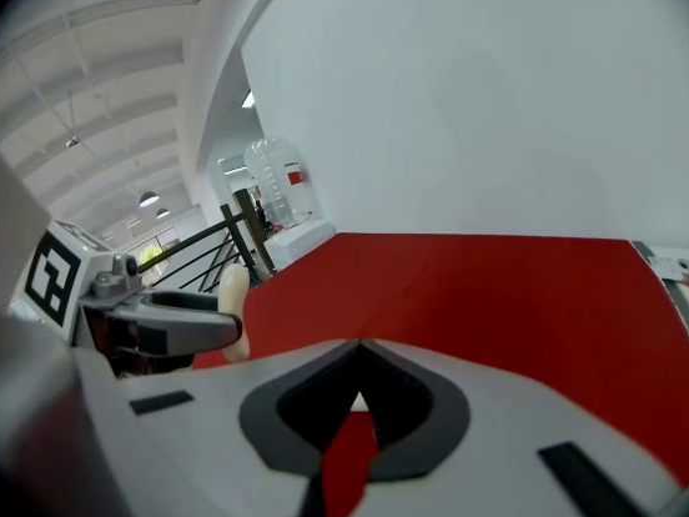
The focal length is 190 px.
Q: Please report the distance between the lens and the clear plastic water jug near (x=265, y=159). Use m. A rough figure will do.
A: 0.80 m
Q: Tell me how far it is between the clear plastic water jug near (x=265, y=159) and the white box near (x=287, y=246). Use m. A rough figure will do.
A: 0.43 m
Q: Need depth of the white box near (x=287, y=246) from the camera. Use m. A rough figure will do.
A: 0.83 m
